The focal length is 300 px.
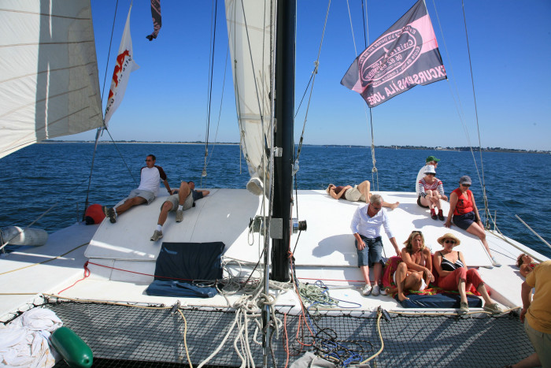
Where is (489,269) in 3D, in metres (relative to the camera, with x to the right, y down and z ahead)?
(3.05, 1.22, 4.33)

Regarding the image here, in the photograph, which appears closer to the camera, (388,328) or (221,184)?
(388,328)

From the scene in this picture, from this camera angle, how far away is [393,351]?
2.80 metres

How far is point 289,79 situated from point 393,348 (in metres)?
2.79

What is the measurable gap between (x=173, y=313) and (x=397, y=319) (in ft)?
7.65

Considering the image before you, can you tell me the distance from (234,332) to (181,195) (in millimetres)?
2539

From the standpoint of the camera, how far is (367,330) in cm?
303

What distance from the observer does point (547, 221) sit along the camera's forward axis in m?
12.4

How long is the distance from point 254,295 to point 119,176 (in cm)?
2254

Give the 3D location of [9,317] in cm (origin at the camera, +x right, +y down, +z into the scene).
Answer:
(-267, 133, 304)

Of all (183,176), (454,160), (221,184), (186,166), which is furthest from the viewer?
(454,160)

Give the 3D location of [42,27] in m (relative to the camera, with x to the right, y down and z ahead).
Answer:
(-3.04, -2.05, 3.97)

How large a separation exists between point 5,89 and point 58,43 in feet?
3.18

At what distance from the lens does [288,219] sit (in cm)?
334

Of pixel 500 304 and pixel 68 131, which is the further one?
pixel 68 131

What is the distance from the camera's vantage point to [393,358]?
8.93ft

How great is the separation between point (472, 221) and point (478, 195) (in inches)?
602

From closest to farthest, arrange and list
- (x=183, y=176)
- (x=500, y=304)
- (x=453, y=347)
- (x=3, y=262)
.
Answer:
(x=453, y=347)
(x=500, y=304)
(x=3, y=262)
(x=183, y=176)

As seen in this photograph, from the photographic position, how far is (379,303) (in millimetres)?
3553

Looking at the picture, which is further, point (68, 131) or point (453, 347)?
point (68, 131)

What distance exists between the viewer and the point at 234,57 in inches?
188

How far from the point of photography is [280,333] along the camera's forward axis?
2.97m

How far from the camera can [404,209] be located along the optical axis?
18.4 feet
